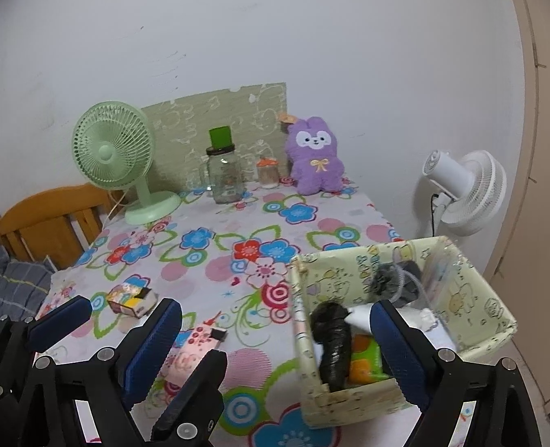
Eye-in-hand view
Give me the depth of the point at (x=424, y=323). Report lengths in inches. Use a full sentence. Seen from the camera, the point at (x=424, y=323) lies at a depth of 8.5 in.
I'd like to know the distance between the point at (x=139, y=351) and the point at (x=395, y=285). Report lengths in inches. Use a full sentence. The segment joining the point at (x=139, y=351) and the point at (x=395, y=285) has a length of 9.3 in.
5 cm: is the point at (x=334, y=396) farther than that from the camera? yes
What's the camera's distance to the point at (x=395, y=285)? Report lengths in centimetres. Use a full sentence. Measured from the camera, the point at (x=395, y=285) is 23.2 cm away.
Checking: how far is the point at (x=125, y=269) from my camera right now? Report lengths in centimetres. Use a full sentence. The point at (x=125, y=269) has a depth from the camera of 42.6 cm.
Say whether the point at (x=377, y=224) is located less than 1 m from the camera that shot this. yes
